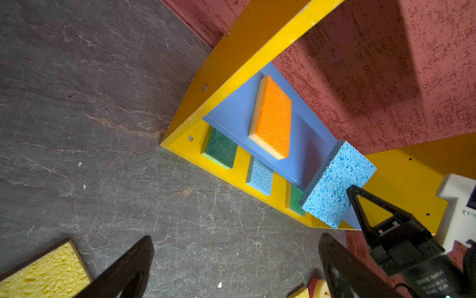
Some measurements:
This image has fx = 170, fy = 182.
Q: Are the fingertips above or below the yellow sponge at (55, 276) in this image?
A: above
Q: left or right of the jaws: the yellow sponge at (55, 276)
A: left
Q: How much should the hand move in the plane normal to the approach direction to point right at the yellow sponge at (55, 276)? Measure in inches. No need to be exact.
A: left 8 inches and down 4 inches
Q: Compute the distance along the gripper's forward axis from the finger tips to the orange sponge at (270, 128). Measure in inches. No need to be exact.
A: approx. 7 inches
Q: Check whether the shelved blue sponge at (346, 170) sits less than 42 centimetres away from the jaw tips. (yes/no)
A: yes
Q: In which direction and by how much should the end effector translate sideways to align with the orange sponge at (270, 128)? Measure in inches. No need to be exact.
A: right 2 inches
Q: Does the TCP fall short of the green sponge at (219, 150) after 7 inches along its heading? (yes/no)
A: yes
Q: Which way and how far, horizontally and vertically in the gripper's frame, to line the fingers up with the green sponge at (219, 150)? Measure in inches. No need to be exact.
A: left 1 inch and down 3 inches
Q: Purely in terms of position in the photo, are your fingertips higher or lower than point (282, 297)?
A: higher
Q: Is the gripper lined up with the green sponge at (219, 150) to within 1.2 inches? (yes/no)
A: no
